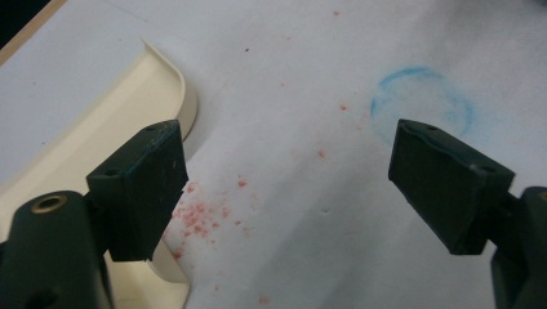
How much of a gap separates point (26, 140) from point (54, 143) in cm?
4.3

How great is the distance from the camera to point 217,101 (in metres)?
0.18

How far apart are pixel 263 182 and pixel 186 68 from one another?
0.11 m

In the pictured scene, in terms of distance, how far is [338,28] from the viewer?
6.92 inches

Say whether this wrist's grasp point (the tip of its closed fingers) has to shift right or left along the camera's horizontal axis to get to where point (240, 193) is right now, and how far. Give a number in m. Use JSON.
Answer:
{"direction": "left", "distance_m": 0.023}

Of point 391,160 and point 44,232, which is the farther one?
point 391,160

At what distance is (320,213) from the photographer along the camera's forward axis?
13.5cm

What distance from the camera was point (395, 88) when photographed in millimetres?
148

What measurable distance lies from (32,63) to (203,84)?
0.23 meters

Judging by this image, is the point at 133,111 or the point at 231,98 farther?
the point at 133,111

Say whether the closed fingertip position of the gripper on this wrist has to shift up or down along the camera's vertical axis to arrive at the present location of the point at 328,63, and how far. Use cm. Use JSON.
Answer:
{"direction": "up", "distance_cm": 5.0}

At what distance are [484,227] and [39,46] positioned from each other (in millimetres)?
405

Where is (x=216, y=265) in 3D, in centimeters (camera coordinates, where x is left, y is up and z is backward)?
(2.9, -5.6, -14.1)

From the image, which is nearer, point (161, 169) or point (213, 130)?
point (161, 169)

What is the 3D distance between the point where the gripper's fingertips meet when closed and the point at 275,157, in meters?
0.05

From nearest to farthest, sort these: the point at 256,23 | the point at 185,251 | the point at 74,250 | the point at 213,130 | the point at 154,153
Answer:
the point at 74,250 < the point at 154,153 < the point at 185,251 < the point at 213,130 < the point at 256,23

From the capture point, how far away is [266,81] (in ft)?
0.58

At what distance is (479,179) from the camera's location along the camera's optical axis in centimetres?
6.5

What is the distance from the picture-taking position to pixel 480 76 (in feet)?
0.45

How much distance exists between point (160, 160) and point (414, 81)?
0.13m

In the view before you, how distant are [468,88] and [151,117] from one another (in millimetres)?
191

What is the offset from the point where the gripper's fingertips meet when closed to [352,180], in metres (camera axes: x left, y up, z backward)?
(-0.034, -0.017, -0.028)

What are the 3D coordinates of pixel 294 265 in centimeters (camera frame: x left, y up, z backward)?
(-1.0, -5.1, -12.9)

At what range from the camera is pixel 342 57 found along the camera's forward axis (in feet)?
0.55

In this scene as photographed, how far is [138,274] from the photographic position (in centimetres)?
14.7

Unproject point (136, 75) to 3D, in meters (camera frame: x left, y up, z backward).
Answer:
(0.108, 0.063, -0.219)

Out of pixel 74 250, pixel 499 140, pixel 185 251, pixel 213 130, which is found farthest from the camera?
pixel 213 130
